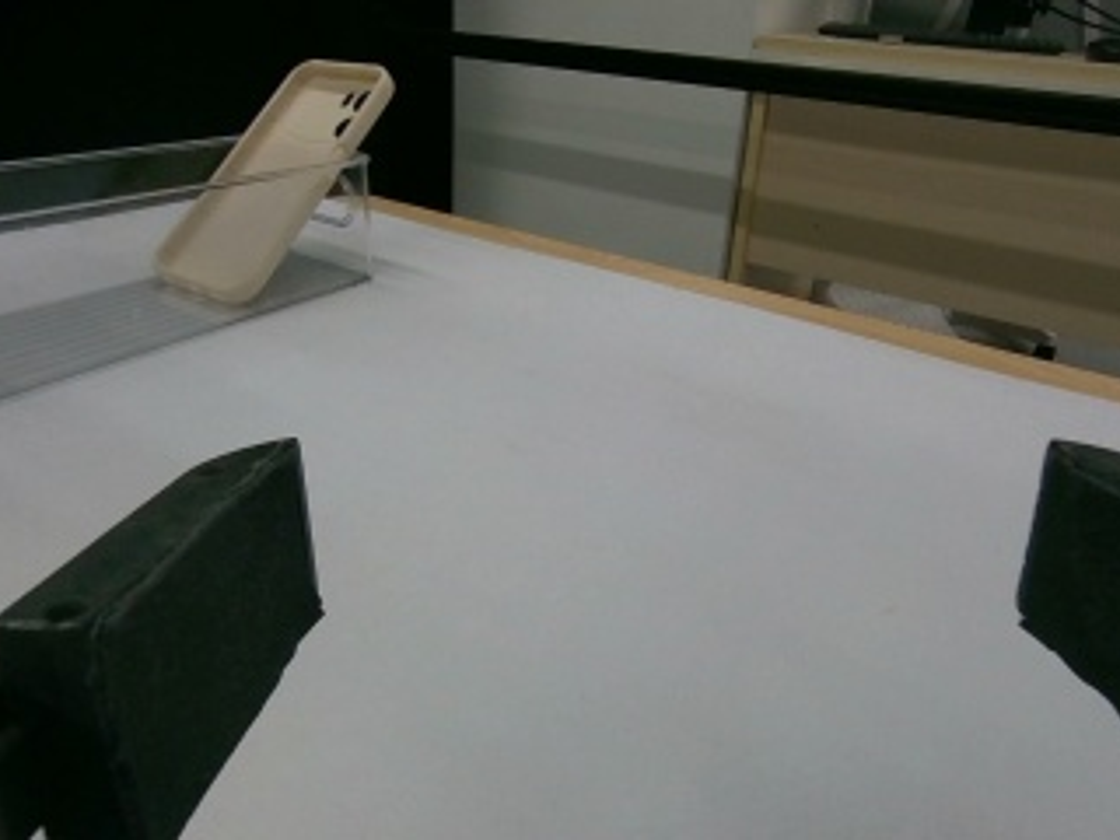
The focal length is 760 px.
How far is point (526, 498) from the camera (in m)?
0.276
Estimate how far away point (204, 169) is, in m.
0.436
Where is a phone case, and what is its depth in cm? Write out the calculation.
Pixel: (225, 246)
Opposite edges: (192, 291), (361, 64)
Span in the image = √((361 − 192)² + (291 − 64)²) = 283 px
Actual span ≈ 17.0 cm
Distance = focal length × actual span ÷ span in the image = 760 × 17.0 ÷ 283 = 45.7 cm
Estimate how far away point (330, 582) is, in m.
0.232
